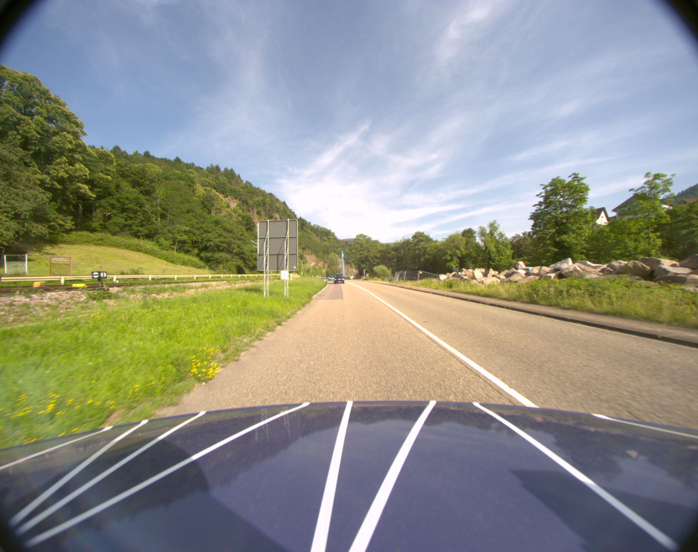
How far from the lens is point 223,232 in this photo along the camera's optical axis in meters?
53.8

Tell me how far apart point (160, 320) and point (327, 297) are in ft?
38.3

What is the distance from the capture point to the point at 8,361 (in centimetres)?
380

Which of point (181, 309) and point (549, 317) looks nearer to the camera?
point (549, 317)

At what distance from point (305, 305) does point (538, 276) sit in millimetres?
14995

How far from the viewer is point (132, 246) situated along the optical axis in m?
48.0

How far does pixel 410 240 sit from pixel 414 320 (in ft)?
200

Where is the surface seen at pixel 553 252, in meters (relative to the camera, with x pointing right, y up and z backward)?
(27.34, 3.48, -33.04)

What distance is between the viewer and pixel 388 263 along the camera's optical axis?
7679 centimetres

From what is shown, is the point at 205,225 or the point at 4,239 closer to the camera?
the point at 4,239

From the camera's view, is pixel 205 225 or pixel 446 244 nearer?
pixel 446 244

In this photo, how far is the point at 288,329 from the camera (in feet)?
25.7

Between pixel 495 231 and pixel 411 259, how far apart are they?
20988mm

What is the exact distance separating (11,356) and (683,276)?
18.6 meters

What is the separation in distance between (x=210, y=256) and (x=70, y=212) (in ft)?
81.3

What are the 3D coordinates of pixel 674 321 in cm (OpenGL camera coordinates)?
(810, -107, -612)

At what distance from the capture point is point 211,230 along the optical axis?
5510 centimetres

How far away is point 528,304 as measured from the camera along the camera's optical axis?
413 inches

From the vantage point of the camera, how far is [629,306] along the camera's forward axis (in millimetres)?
7134

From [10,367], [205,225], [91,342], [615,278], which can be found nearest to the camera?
[10,367]

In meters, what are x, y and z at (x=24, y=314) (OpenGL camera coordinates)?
(-9.11, -1.00, -6.86)

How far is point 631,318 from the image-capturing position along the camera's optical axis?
6750 mm

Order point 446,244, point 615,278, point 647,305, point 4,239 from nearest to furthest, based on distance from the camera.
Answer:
point 647,305, point 615,278, point 4,239, point 446,244
